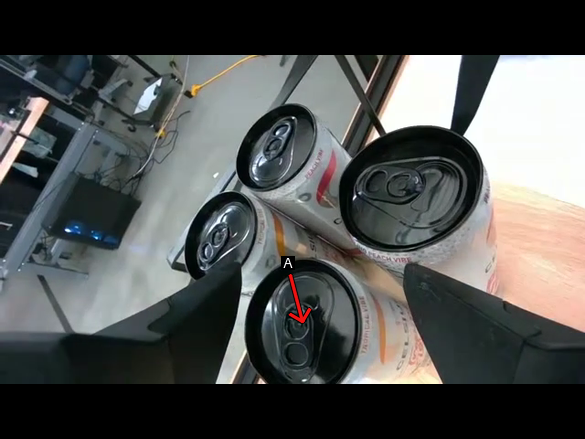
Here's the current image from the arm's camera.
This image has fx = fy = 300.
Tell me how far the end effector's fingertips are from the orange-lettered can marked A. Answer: 0.023 m
